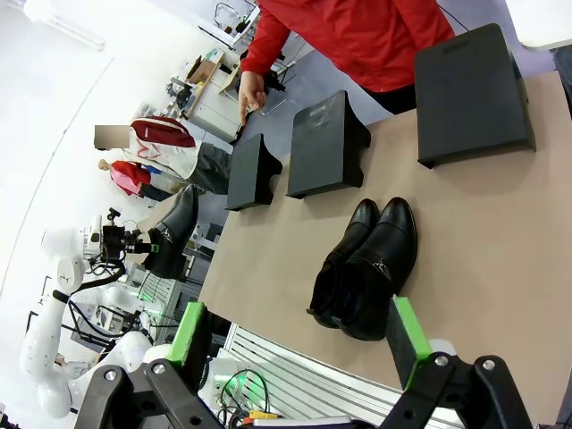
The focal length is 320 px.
For this image, determine the depth of the surface at [480, 105].
17.7 inches.
What's the distance to the surface at [293, 251] from the camera position?
33.5 inches.
Please report the distance between the lens and the surface at [417, 254].
21.4 inches.
At what distance from the camera does the surface at [307, 238] appear?
32.4 inches.
